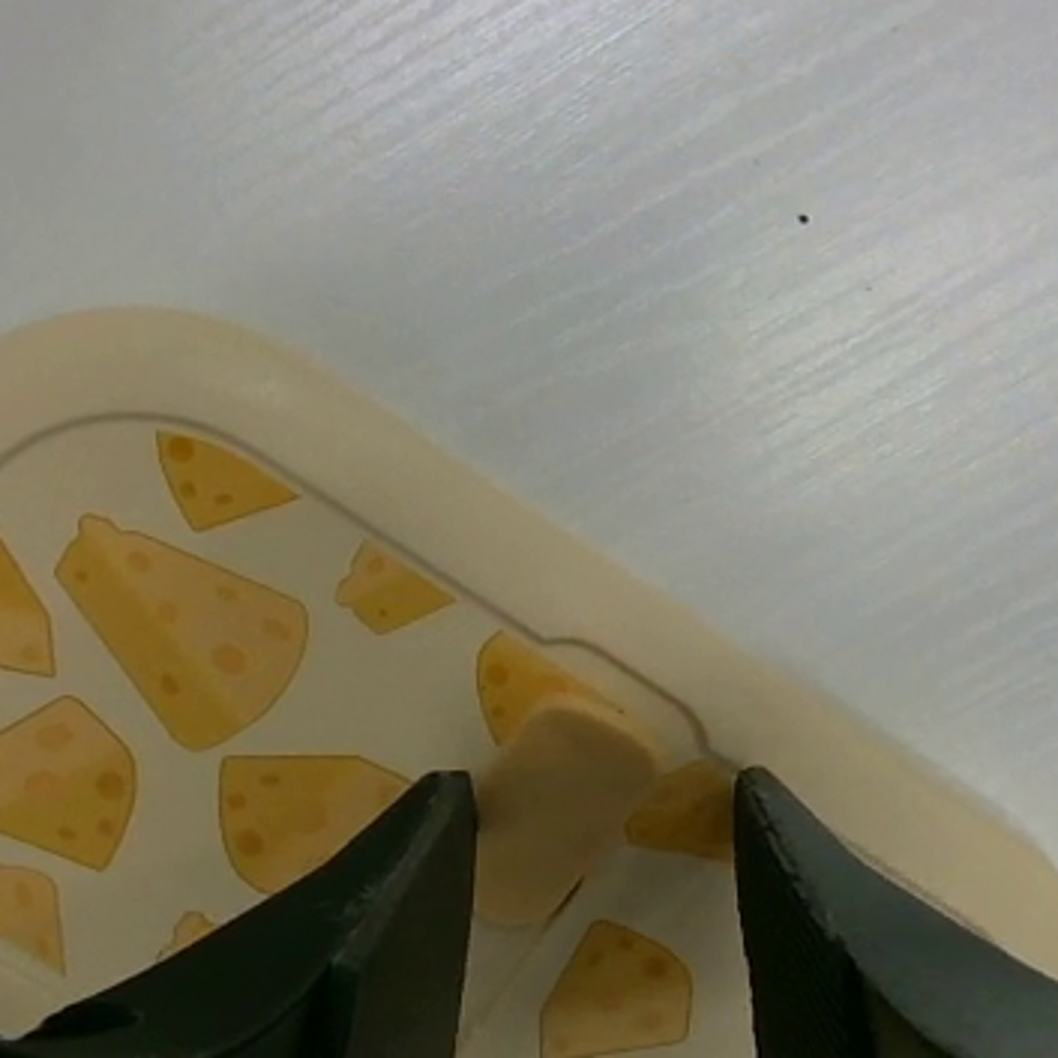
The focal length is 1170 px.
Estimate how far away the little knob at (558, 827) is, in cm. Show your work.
Physical size ≈ 1.9 cm
Opposite edges: (490, 768), (599, 862)
Size in the image = √((599 − 490)² + (862 − 768)²) = 144 px
Distance from the camera = focal length × physical size ÷ size in the image = 1170 × 1.9 ÷ 144 = 15.4 cm
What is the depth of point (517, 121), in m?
0.143
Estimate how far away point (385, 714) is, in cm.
15.1
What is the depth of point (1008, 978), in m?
0.083
